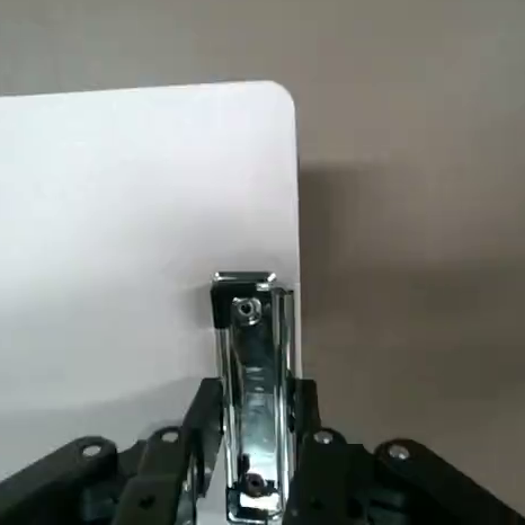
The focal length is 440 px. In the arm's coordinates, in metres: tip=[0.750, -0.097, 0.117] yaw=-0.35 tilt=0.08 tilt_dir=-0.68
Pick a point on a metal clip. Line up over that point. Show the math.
Metal clip: pixel (250, 355)
Going straight down, the gripper lands at: (260, 402)
Offset right in the picture ~ -0.003 m
Offset up in the picture ~ 0.020 m
Picture right, in the arm's axes = (cos(yaw), sin(yaw)) = (cos(-0.35), sin(-0.35)) = (0.939, -0.343)
Picture up, in the arm's axes = (-sin(yaw), cos(yaw)) = (0.343, 0.939)
Move = offset right * picture right + offset up * picture up = -0.003 * (0.939, -0.343) + 0.020 * (0.343, 0.939) = (0.004, 0.020) m
Goal = tip + move = (0.750, -0.097) + (0.004, 0.020) = (0.754, -0.077) m
Distance to move = sqrt(0.004**2 + 0.020**2) = 0.02040 m
Lined up already (within 0.02 m)? 0.02040 >= 0.02, so no
